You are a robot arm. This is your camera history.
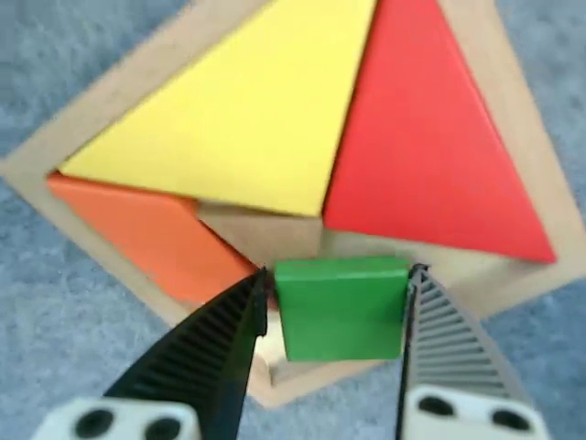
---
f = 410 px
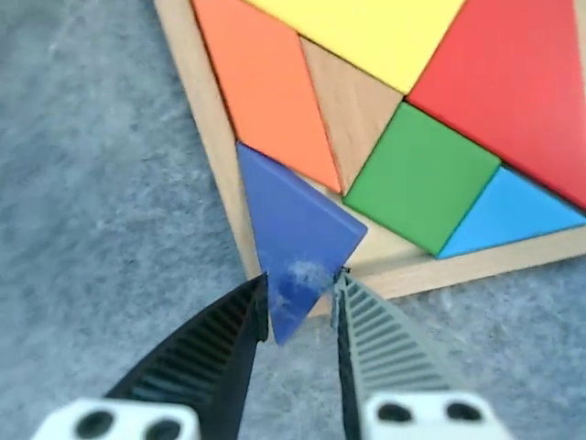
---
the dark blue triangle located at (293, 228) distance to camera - 129 mm
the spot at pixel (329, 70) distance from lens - 119 mm
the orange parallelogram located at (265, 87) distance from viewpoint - 121 mm
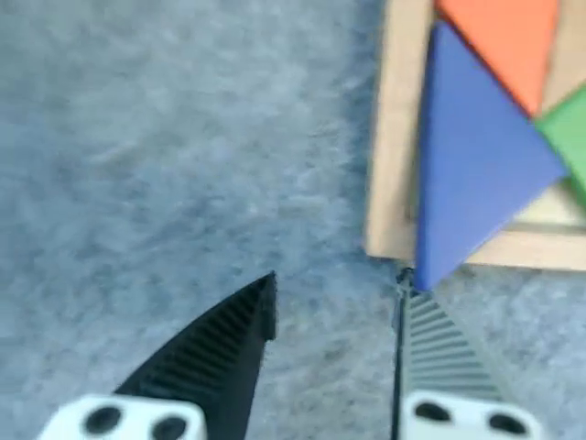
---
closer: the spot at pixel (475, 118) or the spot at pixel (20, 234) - the spot at pixel (475, 118)
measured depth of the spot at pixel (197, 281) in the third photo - 133 mm
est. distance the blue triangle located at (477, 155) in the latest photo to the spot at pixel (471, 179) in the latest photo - 6 mm
